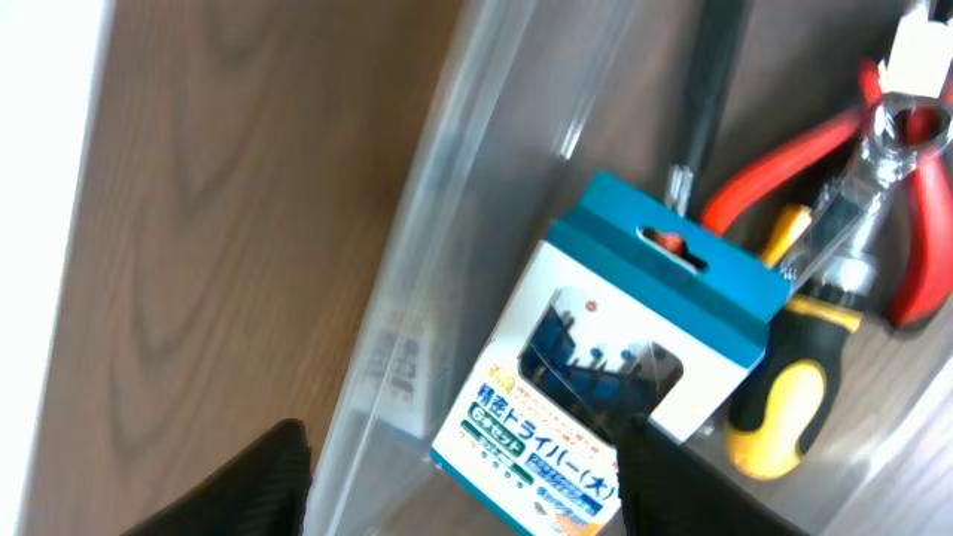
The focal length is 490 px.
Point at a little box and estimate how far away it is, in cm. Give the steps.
Pixel: (630, 335)
Opposite edges: (501, 316), (695, 428)
Size in pixels = sqrt((695 - 501)^2 + (428 - 316)^2) = 224 px
Real size: about 7.4 cm
Distance = focal length * real size / size in pixels = 490 * 7.4 / 224 = 16.2 cm
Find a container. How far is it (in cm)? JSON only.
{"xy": [501, 170], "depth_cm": 22.3}
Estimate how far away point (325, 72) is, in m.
0.25
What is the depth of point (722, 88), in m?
0.19
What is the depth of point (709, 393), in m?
0.15
